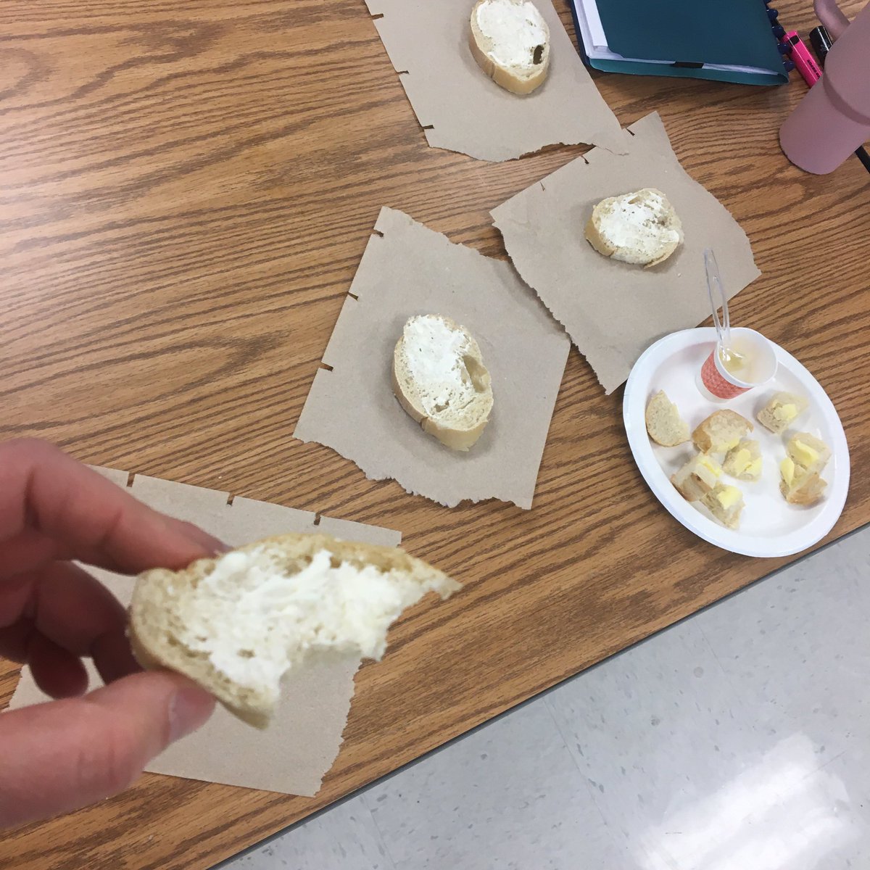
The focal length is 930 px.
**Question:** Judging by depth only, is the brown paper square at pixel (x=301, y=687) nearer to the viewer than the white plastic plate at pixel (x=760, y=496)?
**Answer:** Yes

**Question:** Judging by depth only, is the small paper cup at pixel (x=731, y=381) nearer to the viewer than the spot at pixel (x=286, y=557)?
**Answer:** No

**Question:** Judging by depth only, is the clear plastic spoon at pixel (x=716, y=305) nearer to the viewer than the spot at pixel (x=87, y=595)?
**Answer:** No

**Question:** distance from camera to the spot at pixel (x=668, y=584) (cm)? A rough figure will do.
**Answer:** 65 cm

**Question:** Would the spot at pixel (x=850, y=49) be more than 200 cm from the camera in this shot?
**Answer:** No

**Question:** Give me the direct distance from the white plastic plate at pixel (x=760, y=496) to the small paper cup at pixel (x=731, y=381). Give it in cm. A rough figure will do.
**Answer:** 9 cm

